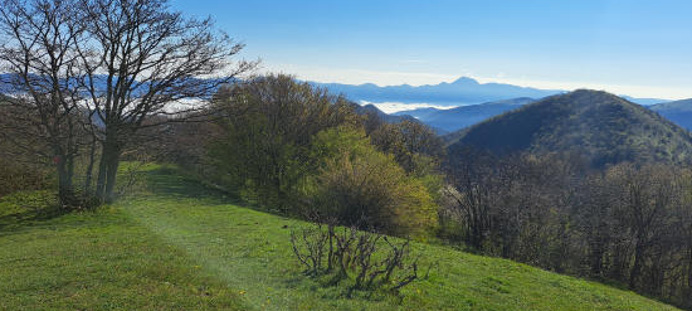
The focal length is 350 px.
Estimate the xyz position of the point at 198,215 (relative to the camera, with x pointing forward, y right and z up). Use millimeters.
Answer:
(25432, -10501, -4293)

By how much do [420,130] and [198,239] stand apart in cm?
4351

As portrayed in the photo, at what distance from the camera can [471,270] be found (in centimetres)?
1731

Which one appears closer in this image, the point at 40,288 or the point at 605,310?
the point at 40,288

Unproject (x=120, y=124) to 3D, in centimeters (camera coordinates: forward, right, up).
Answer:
(2393, -1505, 210)

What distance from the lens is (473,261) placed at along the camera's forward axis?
20267 millimetres

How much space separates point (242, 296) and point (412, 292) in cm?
565

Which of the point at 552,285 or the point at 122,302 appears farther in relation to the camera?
the point at 552,285

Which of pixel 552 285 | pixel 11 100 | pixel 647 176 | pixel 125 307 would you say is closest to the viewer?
pixel 125 307

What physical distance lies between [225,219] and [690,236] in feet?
145

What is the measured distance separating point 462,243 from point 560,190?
2690 centimetres

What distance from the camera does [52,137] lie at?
2232cm

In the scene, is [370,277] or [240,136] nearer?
[370,277]

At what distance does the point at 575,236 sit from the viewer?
130 ft

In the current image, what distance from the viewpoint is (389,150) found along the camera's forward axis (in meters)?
49.6

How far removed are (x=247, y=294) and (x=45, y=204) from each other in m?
23.3

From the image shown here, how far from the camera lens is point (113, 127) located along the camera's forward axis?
2375cm

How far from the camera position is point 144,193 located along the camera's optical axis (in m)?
32.2

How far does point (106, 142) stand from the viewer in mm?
23787

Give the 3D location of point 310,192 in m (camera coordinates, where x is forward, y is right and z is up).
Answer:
(33.10, -3.32, -3.40)

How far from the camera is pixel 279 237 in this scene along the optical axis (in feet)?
63.5

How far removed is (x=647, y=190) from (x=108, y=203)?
50.2m

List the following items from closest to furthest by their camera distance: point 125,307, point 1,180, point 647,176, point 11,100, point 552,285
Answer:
point 125,307 → point 552,285 → point 11,100 → point 1,180 → point 647,176
